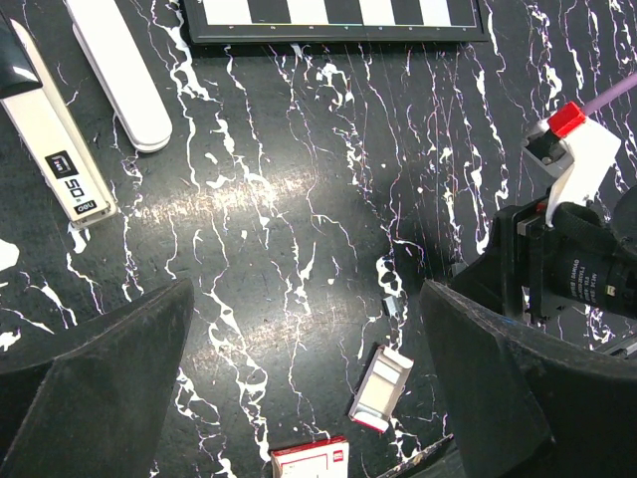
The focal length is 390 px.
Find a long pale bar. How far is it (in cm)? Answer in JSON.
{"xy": [119, 72], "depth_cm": 25.9}
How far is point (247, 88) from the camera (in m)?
0.335
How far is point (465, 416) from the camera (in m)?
0.107
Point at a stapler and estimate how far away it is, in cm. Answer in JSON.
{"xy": [62, 149], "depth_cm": 24.3}
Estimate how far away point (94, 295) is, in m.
0.285
